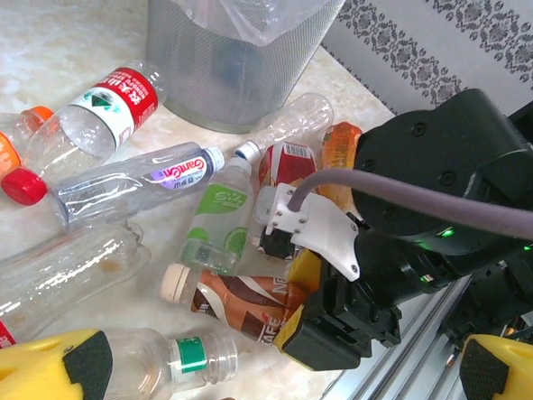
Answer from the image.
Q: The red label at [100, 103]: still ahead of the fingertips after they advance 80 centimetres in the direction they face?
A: nope
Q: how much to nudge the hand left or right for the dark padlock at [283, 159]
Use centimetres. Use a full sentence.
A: This photo doesn't show any dark padlock.
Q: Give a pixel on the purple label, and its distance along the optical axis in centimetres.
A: [183, 172], 37 centimetres
